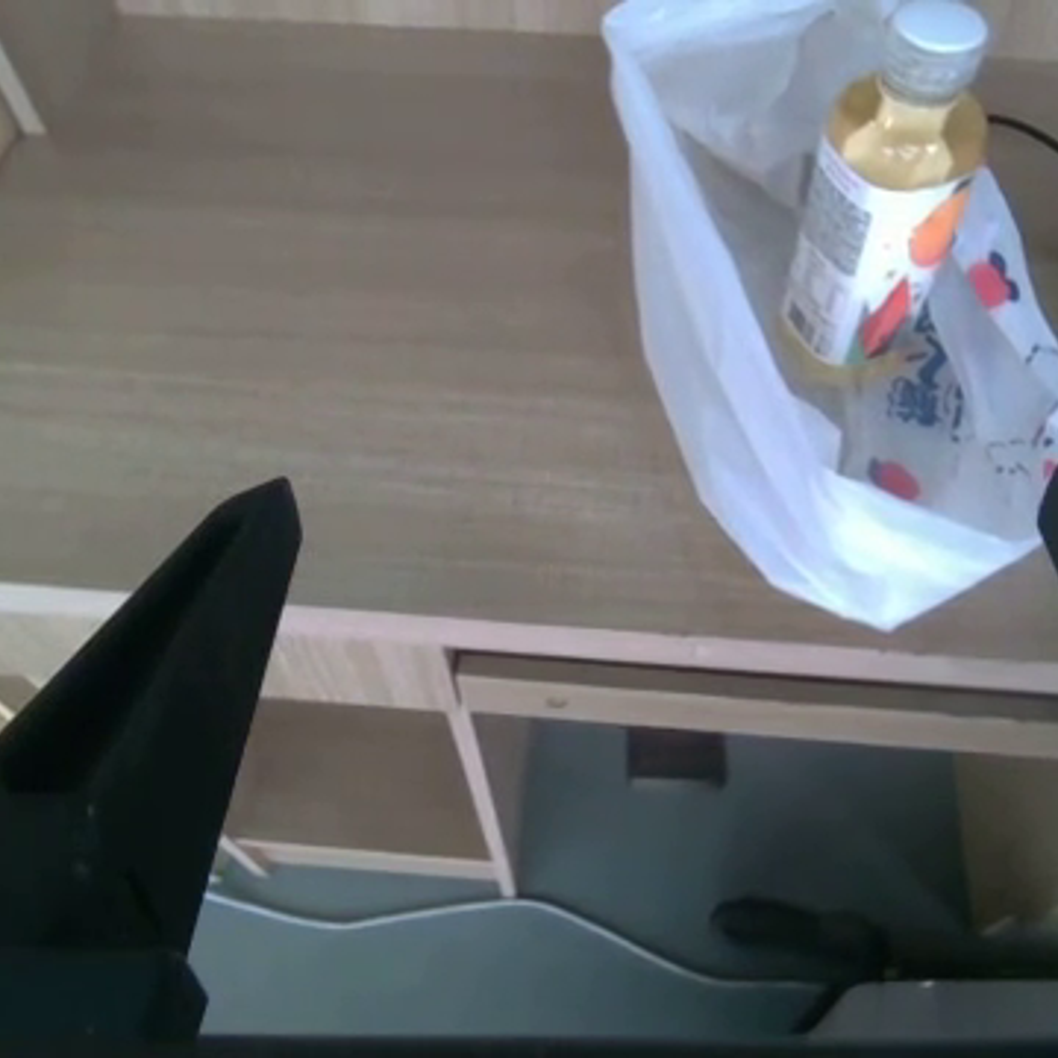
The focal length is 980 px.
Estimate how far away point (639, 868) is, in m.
1.044
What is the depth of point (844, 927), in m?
1.011
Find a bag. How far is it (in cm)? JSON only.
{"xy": [880, 509], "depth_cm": 34.8}
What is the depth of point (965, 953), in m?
0.995
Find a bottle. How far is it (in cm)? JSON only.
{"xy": [906, 133], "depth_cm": 39.5}
